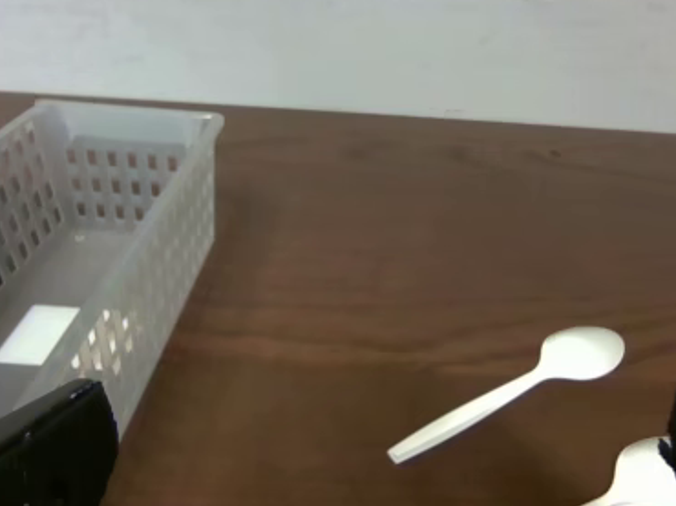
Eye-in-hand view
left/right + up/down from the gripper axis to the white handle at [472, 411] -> 0.046 m to the right, 0.149 m down
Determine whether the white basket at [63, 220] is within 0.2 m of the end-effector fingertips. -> no
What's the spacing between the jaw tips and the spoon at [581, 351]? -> roughly 0.279 m
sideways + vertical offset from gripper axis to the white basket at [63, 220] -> 0.216 m to the left, 0.100 m down
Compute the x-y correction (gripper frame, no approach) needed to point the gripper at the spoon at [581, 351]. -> 0.116 m to the right, 0.146 m down
